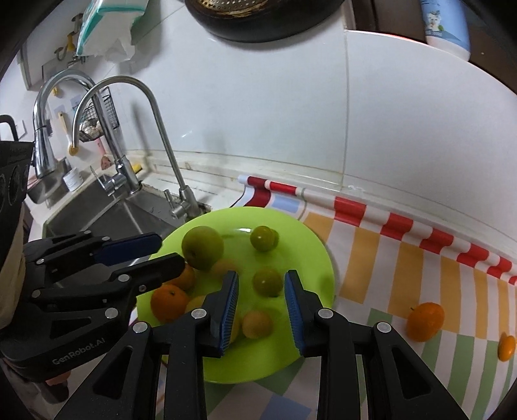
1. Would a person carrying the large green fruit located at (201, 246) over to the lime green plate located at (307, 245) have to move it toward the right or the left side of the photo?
right
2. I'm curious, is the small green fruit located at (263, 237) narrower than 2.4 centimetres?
No.
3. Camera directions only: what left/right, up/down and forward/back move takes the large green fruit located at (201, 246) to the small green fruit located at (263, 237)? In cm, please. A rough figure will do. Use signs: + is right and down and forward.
[+7, -1, +2]
